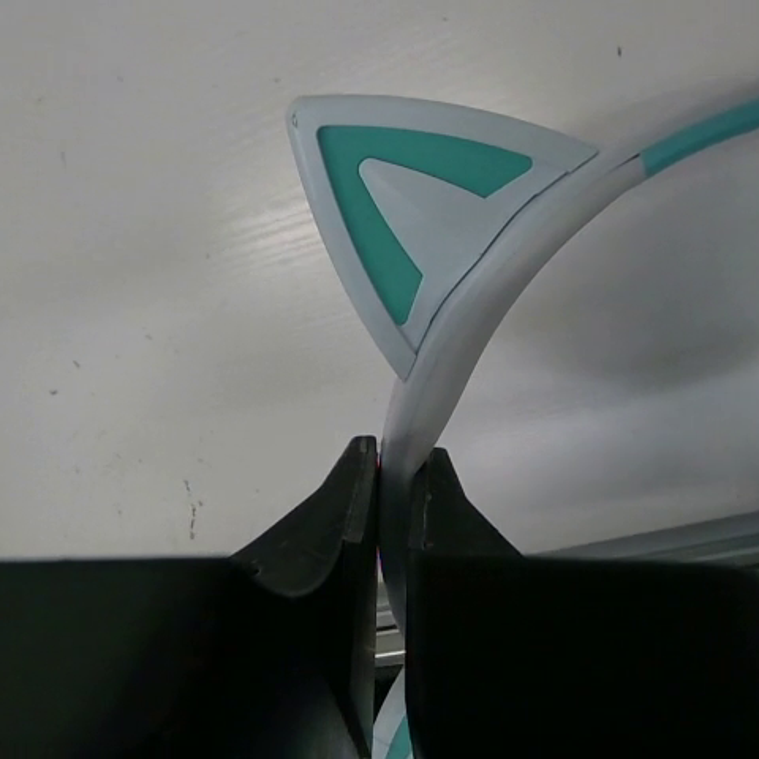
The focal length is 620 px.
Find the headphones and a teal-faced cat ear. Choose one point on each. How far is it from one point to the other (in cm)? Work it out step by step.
Headphones: pixel (443, 204), depth ≈ 11.0 cm
Teal-faced cat ear: pixel (415, 182), depth ≈ 10.9 cm
Offset in the image plane ≈ 0.6 cm
Depth offset = 11.0 − 10.9 = 0.1 cm
Total distance = √(offset in the image plane² + depth offset²) = √(0.6² + 0.1²) = 0.6 cm
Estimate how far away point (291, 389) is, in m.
0.327
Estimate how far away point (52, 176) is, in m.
0.311
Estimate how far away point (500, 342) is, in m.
0.298
